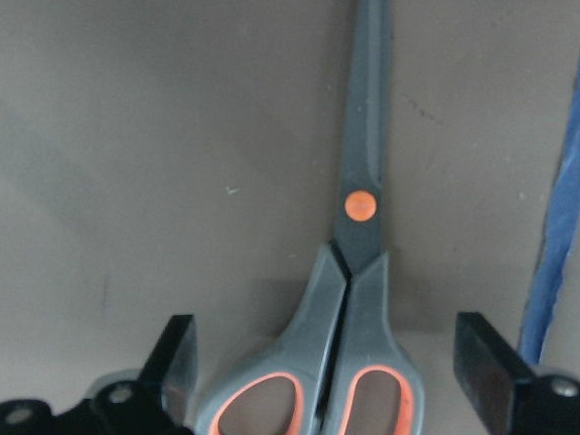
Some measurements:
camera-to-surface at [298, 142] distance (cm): 15.5
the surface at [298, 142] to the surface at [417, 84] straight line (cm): 4.3
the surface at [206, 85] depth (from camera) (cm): 15.3
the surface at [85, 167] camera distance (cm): 15.9
